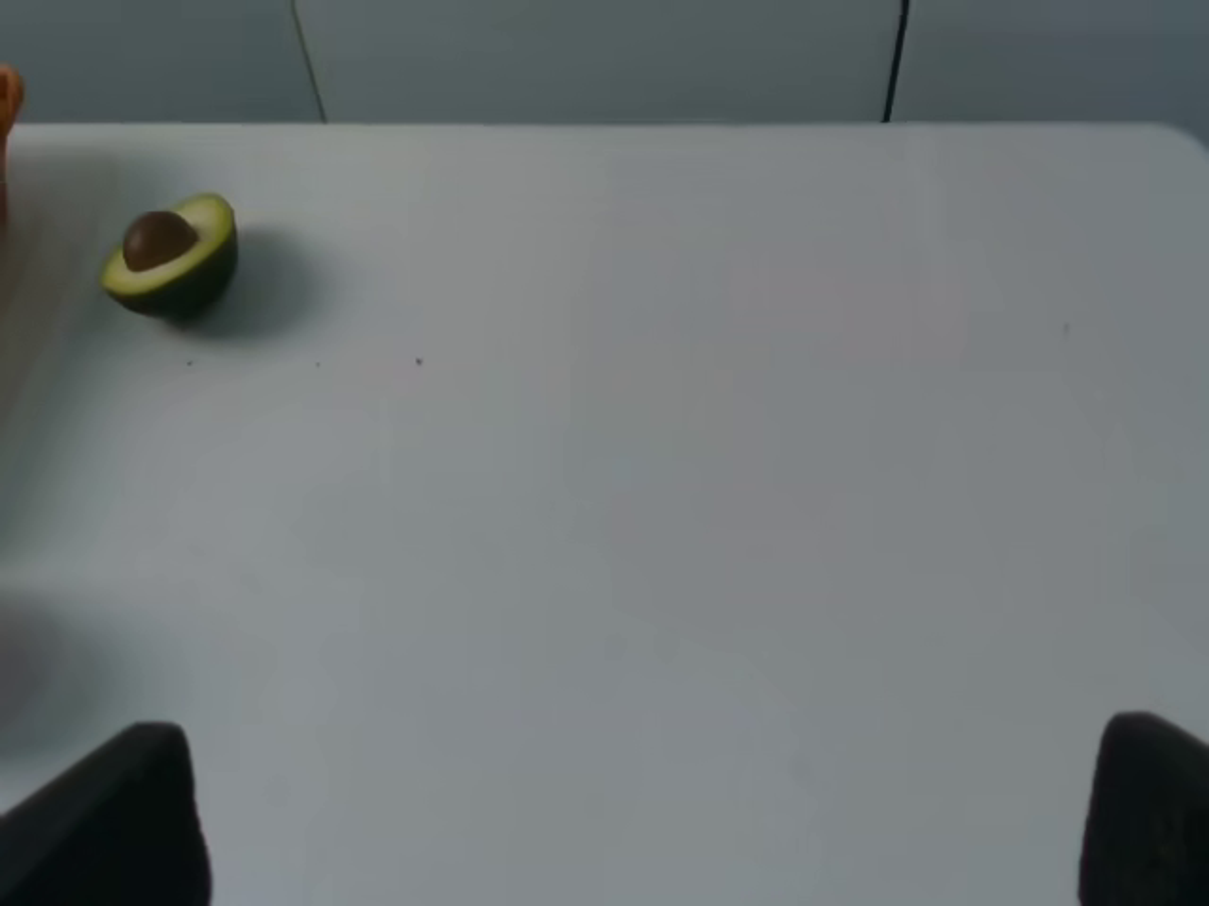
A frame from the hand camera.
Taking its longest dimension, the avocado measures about 7.2 centimetres.
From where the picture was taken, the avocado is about 54.7 centimetres away.
